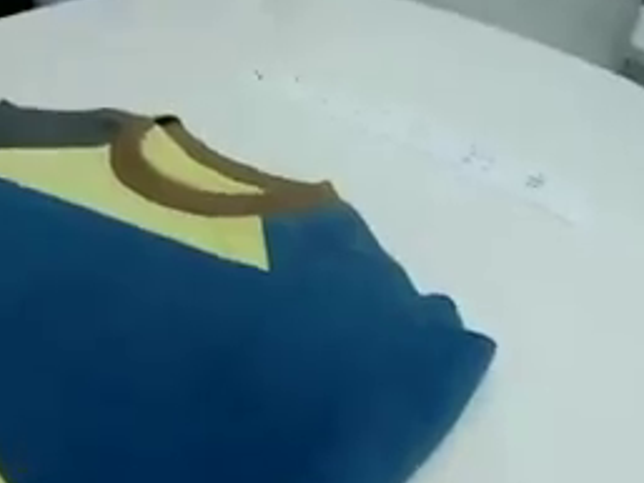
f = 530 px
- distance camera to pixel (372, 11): 29.5 in.
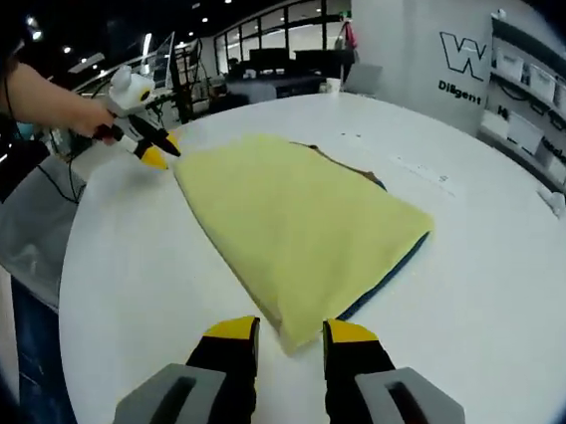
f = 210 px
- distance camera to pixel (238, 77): 96.7 in.
